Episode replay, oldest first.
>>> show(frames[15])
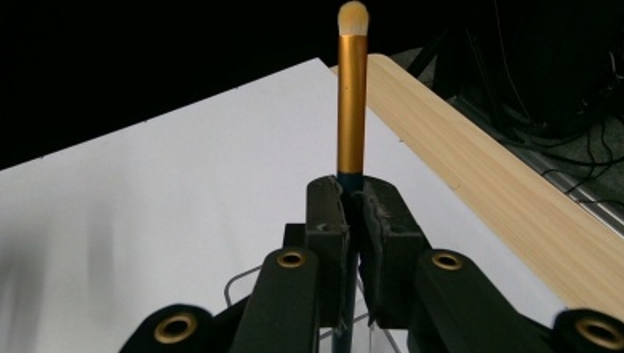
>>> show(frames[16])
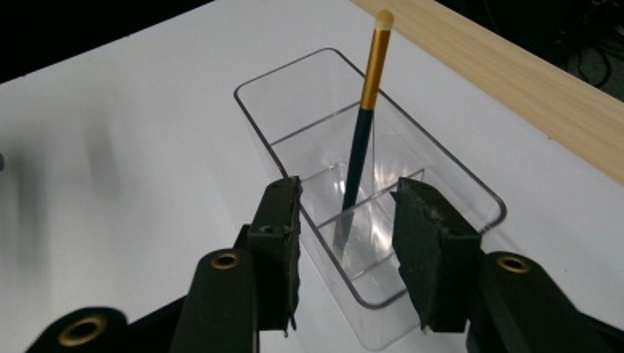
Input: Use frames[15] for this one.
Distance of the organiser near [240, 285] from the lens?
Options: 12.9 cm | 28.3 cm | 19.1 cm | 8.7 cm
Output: 28.3 cm
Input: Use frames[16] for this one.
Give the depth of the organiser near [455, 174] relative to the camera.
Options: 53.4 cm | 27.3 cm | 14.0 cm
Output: 14.0 cm
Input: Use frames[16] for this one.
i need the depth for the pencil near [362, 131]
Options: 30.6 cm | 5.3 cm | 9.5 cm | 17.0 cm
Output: 17.0 cm
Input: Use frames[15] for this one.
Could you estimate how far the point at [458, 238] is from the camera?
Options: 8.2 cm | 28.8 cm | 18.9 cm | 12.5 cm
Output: 28.8 cm
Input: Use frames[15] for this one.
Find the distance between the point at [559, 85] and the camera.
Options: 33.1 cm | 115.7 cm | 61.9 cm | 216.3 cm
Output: 115.7 cm
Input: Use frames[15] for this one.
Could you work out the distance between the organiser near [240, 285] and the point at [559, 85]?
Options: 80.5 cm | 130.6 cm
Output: 130.6 cm
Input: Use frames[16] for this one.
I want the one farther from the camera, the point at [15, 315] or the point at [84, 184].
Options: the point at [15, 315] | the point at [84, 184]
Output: the point at [84, 184]
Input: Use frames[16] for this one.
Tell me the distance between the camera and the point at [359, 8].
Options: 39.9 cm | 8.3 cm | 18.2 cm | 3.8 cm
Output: 39.9 cm
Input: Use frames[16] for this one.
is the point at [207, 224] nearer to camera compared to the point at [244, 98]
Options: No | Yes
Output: No
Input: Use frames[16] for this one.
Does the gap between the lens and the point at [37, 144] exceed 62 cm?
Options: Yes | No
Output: No
